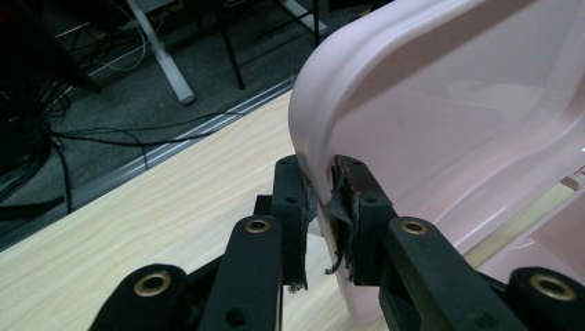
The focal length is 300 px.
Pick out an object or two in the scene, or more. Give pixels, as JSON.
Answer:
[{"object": "lid", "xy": [442, 111]}]

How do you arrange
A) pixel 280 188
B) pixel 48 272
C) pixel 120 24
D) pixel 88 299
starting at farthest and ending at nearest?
1. pixel 120 24
2. pixel 48 272
3. pixel 88 299
4. pixel 280 188

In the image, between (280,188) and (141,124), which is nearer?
(280,188)

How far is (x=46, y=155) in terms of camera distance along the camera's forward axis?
1271mm

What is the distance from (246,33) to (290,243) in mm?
1690

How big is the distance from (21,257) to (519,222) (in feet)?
1.866

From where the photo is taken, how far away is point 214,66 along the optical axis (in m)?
1.480

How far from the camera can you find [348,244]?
0.085 meters

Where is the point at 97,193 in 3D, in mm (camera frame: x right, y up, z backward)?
(-758, -109, -1156)

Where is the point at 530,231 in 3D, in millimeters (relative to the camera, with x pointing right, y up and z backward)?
(237, -65, -294)

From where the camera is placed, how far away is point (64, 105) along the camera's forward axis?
145.2 centimetres

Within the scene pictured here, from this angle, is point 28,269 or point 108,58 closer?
point 28,269

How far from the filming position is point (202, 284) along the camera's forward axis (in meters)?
0.067

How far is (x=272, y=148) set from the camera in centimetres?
40.0

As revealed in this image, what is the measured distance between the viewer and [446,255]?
0.205 ft

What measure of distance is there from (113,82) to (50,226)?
136.9cm

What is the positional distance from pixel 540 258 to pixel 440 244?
305 millimetres

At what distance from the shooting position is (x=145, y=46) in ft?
5.266
